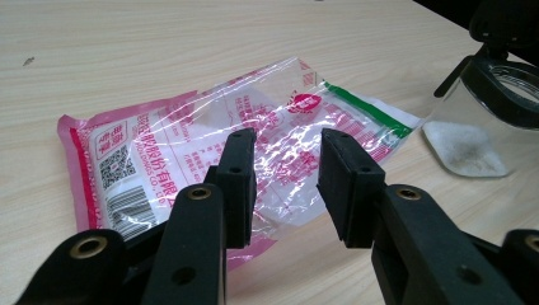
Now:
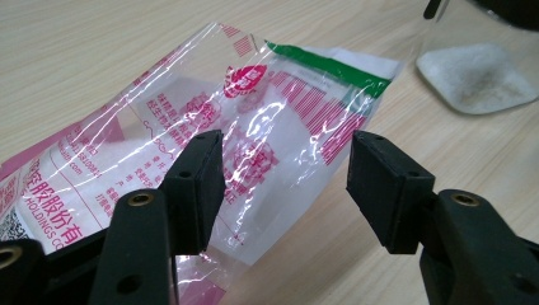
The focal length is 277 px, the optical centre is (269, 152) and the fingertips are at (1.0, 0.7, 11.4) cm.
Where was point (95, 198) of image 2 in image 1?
[184, 156]
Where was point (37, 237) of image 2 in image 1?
[140, 172]
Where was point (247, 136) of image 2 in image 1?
[299, 142]
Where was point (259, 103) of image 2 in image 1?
[310, 122]
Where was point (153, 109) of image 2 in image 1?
[237, 105]
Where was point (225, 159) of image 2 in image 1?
[282, 154]
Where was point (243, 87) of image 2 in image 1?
[302, 107]
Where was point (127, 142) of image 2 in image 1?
[214, 123]
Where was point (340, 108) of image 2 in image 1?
[374, 139]
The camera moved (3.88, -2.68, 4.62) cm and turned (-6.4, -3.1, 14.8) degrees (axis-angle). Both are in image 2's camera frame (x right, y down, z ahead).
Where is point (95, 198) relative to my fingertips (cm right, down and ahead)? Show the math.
Match in image 1: (184, 156)
Lens distortion: small
Without the rotation = (184, 156) rotated by (6.4, 3.1, -14.8) degrees = (200, 145)
Shift in x = 200 − 95 = 105 px
Pixels from centre = 200 − 269 = -69 px
Depth = (focal length × move right − pixels from centre × move ahead) / shift = (277 × 3.88 − (-69) × 4.62) / 105 = (1074.76 − (-318.78)) / 105 = 1393.54 / 105 = 13.3 cm
Right of the camera = (x − centre x) × depth / focal length = (95 − 269) × 13.3 / 277 = -8.4 cm
Down from the camera = (y − centre y) × depth / focal length = (198 − 152) × 13.3 / 277 = 2.2 cm
Offset = (right, down, depth) − fingertips = (-8.4, 2.2, 13.3) − (1.0, 0.7, 11.4) = (-9.4, 1.5, 1.9) cm
If I closed now, would that point be between the fingertips? no
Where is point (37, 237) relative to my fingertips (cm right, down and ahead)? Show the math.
Match in image 1: (140, 172)
Lens distortion: small
Without the rotation = (140, 172) rotated by (6.4, 3.1, -14.8) degrees = (164, 171)
Shift in x = 164 − 37 = 127 px
Pixels from centre = 164 − 269 = -105 px
Depth = (focal length × move right − pixels from centre × move ahead) / shift = (277 × 3.88 − (-105) × 4.62) / 127 = (1074.76 − (-485.1)) / 127 = 1559.86 / 127 = 12.3 cm
Right of the camera = (x − centre x) × depth / focal length = (37 − 269) × 12.3 / 277 = -10.3 cm
Down from the camera = (y − centre y) × depth / focal length = (237 − 152) × 12.3 / 277 = 3.8 cm
Offset = (right, down, depth) − fingertips = (-10.3, 3.8, 12.3) − (1.0, 0.7, 11.4) = (-11.3, 3.1, 0.9) cm
If I closed now, would that point be between the fingertips? no
